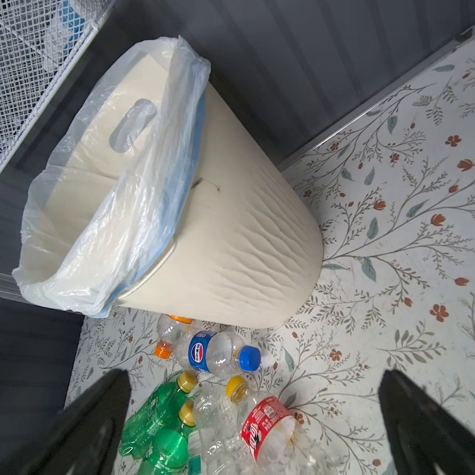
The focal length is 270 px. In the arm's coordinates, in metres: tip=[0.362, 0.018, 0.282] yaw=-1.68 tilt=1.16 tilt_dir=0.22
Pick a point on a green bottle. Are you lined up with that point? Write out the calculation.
Green bottle: pixel (159, 409)
Spot straight below the gripper: (409, 406)
Gap right in the picture: about -0.369 m
Gap up in the picture: about 0.005 m
Picture right, in the arm's axes = (cos(yaw), sin(yaw)) = (cos(-1.68), sin(-1.68)) = (-0.109, -0.994)
Picture up, in the arm's axes = (-sin(yaw), cos(yaw)) = (0.994, -0.109)
Move = gap right * picture right + gap up * picture up = -0.369 * (-0.109, -0.994) + 0.005 * (0.994, -0.109) = (0.045, 0.366) m
Target = tip + move = (0.362, 0.018) + (0.045, 0.366) = (0.407, 0.384) m
Length of the move = sqrt(0.045^2 + 0.366^2) = 0.369 m
Lined up (within 0.02 m)? 0.369 >= 0.02, so no
